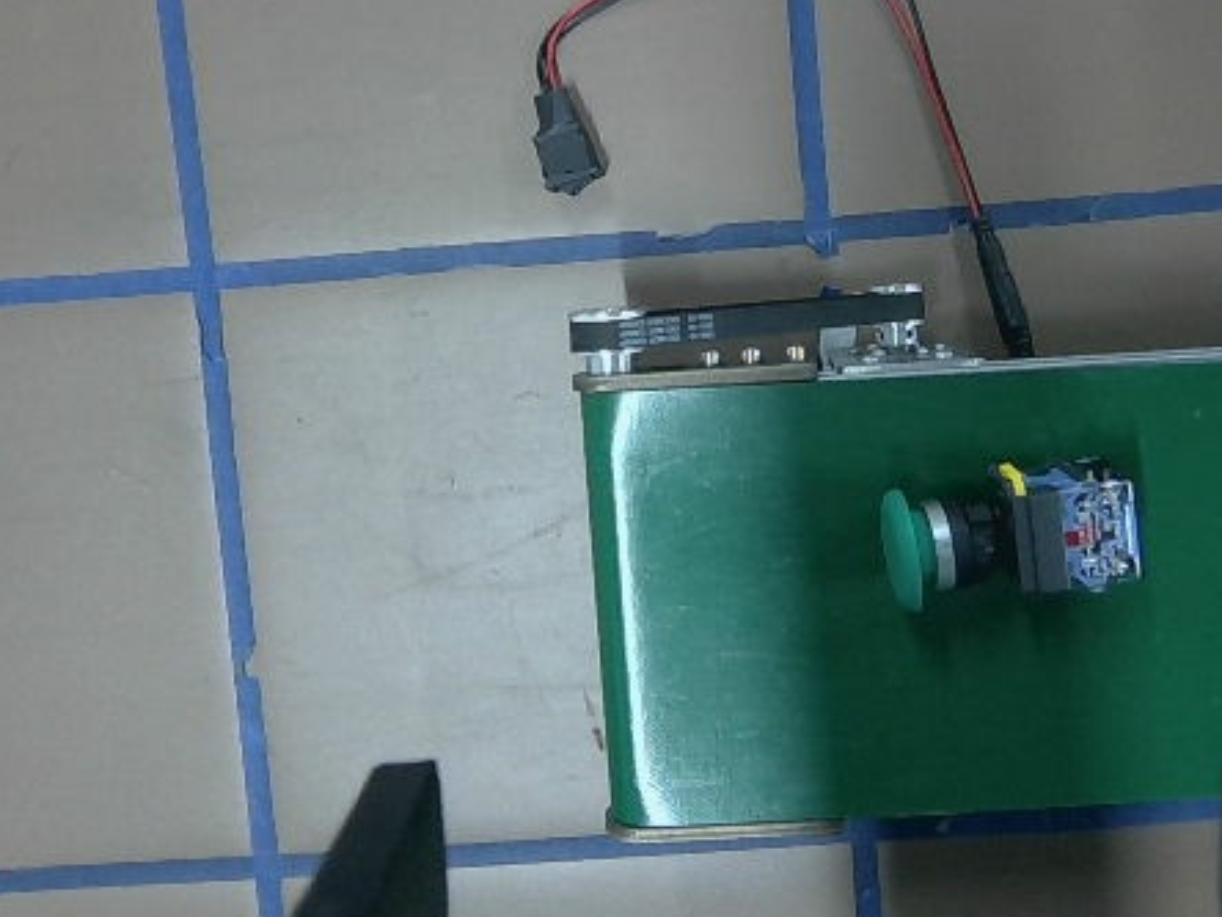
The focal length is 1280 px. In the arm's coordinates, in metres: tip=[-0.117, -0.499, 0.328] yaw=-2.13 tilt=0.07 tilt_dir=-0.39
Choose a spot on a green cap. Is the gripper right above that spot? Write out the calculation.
Green cap: pixel (909, 541)
Where the gripper would land: (777, 463)
Error right in the image ≈ 0.040 m
Error up in the image ≈ -0.023 m
Image right, in the arm's axes = (cos(yaw), sin(yaw)) = (cos(-2.13), sin(-2.13)) = (-0.531, -0.848)
Image up, in the arm's axes = (-sin(yaw), cos(yaw)) = (0.848, -0.531)
Move = error right × image right + error up × image up = 0.040 × (-0.531, -0.848) + (-0.023) × (0.848, -0.531) = (-0.041, -0.022) m
New position = tip + move = (-0.117, -0.499) + (-0.041, -0.022) = (-0.158, -0.521) m
Length of the move = √((-0.041)² + (-0.022)²) = 0.047 m
Lined up (within 0.02 m)? 0.047 ≥ 0.02, so no
